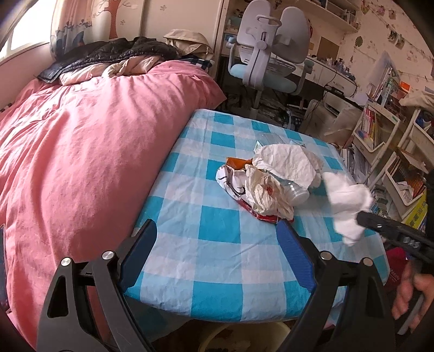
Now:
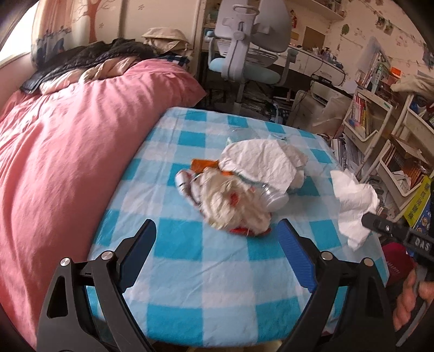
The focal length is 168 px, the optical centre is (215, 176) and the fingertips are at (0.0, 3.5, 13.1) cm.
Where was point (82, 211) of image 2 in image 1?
[127, 196]
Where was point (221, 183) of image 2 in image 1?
[260, 177]
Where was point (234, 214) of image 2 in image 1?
[273, 202]
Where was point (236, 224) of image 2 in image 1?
[274, 211]
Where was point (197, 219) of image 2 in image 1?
[235, 208]
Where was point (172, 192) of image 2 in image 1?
[211, 184]
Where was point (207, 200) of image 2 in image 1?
[251, 189]
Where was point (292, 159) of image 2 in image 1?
[312, 163]
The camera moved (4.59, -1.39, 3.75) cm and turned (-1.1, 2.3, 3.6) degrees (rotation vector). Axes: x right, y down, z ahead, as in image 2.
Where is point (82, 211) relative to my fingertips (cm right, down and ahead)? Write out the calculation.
Match in image 1: (127, 196)
Lens distortion: too large to triangulate
Depth by eye: about 16.2 cm
Right of the camera: about -17.2 cm
Down from the camera: about 4.4 cm
From the fingertips = (right, down, depth) - fingertips = (-17.2, 4.4, 16.2) - (0.0, 3.5, 13.1) = (-17.2, 0.9, 3.1) cm
Would the fingertips close on that exact spot? no
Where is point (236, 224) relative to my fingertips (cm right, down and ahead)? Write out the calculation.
Match in image 1: (274, 211)
Lens distortion: too large to triangulate
Depth by eye: about 16.4 cm
Right of the camera: about 2.1 cm
Down from the camera: about 4.9 cm
From the fingertips = (right, down, depth) - fingertips = (2.1, 4.9, 16.4) - (0.0, 3.5, 13.1) = (2.1, 1.4, 3.3) cm
Would the fingertips close on that exact spot? no
